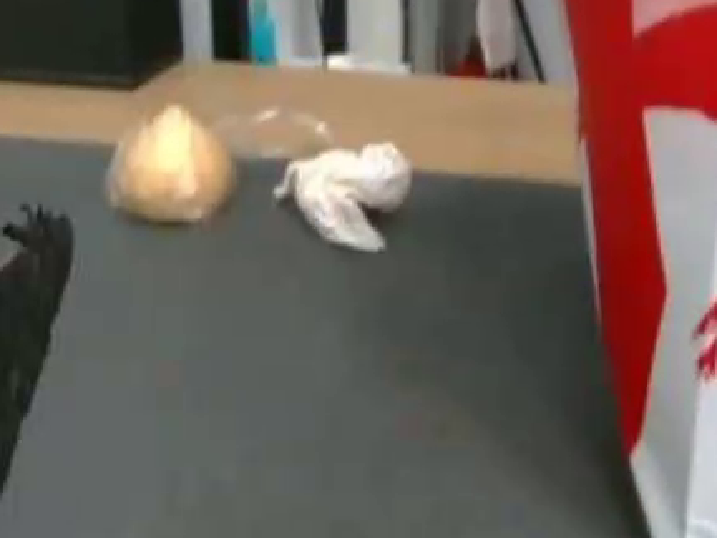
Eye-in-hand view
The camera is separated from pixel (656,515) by 30.3 centimeters.
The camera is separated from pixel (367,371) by 41.3 centimeters.
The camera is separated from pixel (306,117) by 74.7 centimeters.
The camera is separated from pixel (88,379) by 41.0 centimeters.
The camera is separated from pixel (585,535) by 32.5 centimeters.
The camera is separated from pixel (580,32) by 31.9 centimeters.
